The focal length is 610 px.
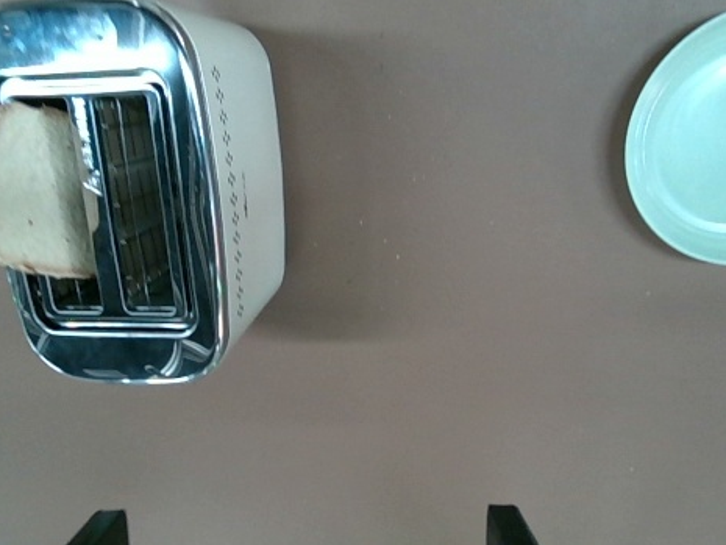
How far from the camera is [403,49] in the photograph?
1.652ft

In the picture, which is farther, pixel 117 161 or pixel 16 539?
pixel 16 539

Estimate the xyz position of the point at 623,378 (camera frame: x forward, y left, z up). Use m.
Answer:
(0.565, -0.243, -0.099)

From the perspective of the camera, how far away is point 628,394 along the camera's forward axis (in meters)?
0.570

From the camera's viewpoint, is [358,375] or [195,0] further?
[358,375]

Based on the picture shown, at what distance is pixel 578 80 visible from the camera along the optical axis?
19.49 inches

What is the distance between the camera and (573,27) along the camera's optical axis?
484 mm

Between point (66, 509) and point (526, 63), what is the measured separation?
69.1 centimetres

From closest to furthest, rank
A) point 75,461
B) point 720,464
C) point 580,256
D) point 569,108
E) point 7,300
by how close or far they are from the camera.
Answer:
1. point 569,108
2. point 580,256
3. point 720,464
4. point 7,300
5. point 75,461

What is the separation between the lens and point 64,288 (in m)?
0.410

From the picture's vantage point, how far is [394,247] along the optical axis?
55.4 centimetres

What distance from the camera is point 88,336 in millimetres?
410

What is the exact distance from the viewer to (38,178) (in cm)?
36.5

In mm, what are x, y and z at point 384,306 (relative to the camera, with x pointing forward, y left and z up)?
(573, -20, -33)

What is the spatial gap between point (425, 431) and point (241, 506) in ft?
0.757

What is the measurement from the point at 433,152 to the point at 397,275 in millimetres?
116

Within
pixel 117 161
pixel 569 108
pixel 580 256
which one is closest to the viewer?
pixel 117 161

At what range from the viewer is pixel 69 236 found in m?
0.392

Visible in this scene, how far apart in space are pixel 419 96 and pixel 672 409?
37.4 cm

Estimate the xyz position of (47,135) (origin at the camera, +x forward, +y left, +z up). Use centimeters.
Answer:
(37.2, 19.6, 8.5)

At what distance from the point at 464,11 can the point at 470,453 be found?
0.411 m

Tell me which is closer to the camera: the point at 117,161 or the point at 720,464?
the point at 117,161

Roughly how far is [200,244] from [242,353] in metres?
0.246
